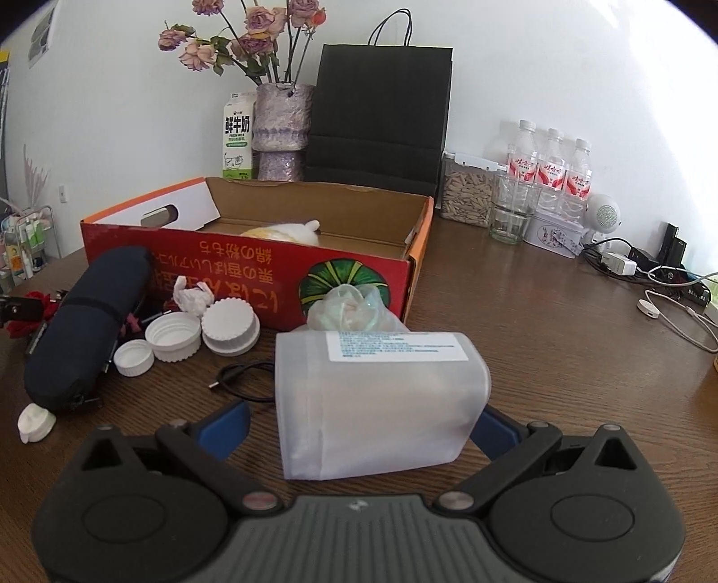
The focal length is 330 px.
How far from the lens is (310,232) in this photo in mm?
304

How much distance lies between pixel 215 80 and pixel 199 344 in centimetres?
82.2

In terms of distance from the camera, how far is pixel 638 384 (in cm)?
22.1

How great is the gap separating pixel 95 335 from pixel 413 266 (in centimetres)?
20.6

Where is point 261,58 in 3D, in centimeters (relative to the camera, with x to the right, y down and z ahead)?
(-19.9, -54.1, 49.9)

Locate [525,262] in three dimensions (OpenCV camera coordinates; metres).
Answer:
(0.244, -0.091, 0.441)

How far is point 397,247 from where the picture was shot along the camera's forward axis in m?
0.413

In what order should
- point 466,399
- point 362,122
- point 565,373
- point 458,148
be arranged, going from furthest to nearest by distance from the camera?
point 458,148
point 362,122
point 565,373
point 466,399

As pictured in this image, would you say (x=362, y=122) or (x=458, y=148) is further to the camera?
(x=458, y=148)

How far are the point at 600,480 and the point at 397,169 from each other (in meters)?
0.592

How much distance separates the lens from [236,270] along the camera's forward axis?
21.8 centimetres

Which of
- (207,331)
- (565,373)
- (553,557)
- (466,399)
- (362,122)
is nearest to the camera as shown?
(553,557)

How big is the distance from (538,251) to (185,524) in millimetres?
584

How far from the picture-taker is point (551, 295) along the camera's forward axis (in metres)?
0.351

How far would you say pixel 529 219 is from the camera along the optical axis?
0.507 meters

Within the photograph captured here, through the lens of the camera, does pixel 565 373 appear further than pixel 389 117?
No

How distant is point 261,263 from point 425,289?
0.173 m

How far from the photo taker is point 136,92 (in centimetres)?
69.8

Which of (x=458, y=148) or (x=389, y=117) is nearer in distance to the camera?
(x=389, y=117)

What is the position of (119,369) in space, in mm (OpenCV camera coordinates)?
(-159, 30, 179)

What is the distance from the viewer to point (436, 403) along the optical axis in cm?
11.0

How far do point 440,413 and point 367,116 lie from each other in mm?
581

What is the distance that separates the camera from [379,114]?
1.694 ft
